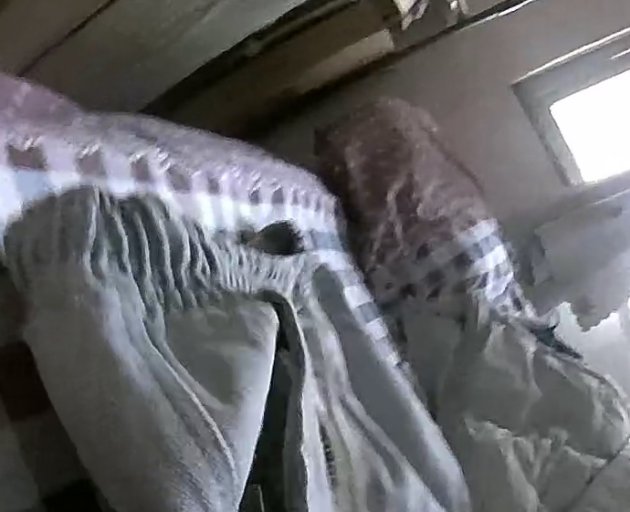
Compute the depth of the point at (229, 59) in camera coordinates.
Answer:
From where the picture was taken, the point at (229, 59) is about 113.6 cm away.
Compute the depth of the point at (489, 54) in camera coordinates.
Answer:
From where the picture was taken, the point at (489, 54) is about 136.8 cm away.
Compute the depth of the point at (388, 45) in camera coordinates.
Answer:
From where the picture was taken, the point at (388, 45) is about 118.3 cm away.
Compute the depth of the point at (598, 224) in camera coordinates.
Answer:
From where the picture was taken, the point at (598, 224) is about 123.2 cm away.
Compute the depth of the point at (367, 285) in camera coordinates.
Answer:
From where the picture was taken, the point at (367, 285) is about 79.5 cm away.
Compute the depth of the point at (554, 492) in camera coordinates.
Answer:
From where the picture was taken, the point at (554, 492) is about 72.5 cm away.
